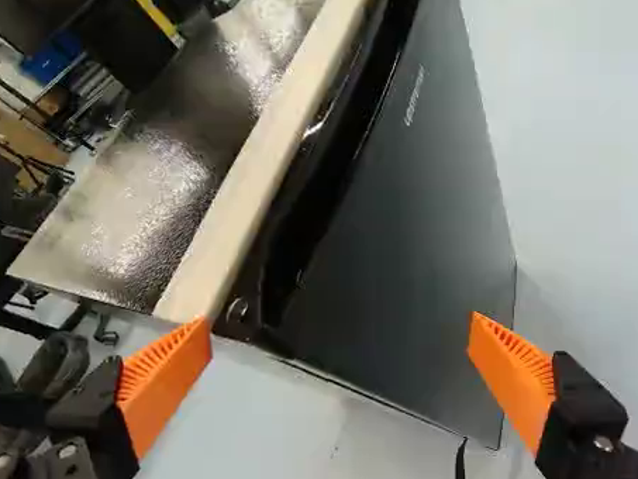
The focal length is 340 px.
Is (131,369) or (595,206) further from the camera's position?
(595,206)

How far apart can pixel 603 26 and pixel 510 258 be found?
105.5 centimetres

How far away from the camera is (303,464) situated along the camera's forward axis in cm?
87.0

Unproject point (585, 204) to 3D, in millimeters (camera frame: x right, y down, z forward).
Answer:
(699, -91, 831)

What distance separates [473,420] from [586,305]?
43.7 cm

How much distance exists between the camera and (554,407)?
0.107 m

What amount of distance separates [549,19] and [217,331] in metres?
1.758

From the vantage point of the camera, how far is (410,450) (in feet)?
2.478

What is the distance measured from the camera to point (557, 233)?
32.86 inches

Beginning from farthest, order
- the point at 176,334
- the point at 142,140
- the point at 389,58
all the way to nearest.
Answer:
the point at 142,140 → the point at 389,58 → the point at 176,334

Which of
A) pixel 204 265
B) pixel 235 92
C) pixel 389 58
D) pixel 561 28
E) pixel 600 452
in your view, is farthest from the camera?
pixel 561 28

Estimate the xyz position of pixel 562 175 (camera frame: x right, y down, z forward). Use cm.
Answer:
(68.8, -18.1, 90.1)

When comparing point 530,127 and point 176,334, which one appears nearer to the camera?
point 176,334

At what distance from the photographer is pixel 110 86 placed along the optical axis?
424.9 cm

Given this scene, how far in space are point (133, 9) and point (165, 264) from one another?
13.925ft

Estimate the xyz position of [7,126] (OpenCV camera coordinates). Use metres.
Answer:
(-3.424, -1.248, 3.881)

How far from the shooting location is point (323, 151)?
21.6 centimetres

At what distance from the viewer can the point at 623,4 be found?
114.5 centimetres

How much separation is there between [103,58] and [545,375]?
449.7 cm

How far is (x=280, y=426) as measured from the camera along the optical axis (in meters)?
0.962

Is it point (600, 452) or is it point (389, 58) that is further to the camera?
point (389, 58)

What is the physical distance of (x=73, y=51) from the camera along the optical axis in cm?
395.0

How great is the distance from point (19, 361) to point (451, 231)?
2795 millimetres
